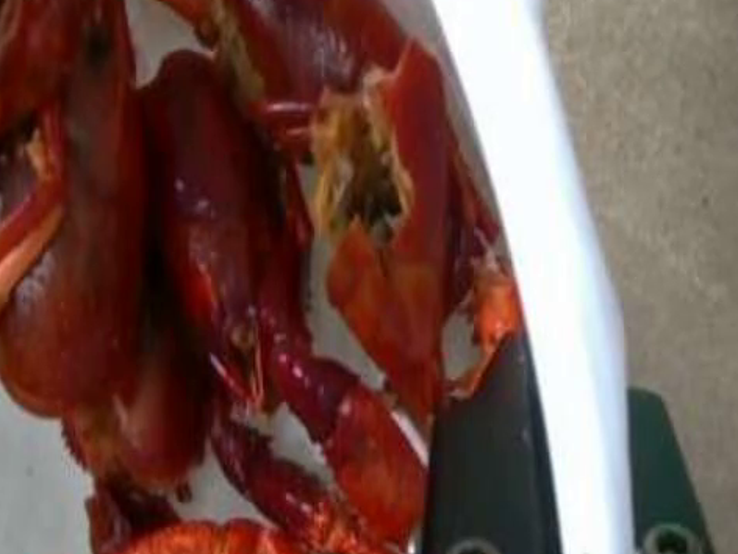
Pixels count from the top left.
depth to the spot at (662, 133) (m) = 0.688
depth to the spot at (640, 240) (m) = 0.709
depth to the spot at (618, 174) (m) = 0.717
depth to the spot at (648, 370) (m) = 0.714
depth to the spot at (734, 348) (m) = 0.659
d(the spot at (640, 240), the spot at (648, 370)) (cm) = 9.6
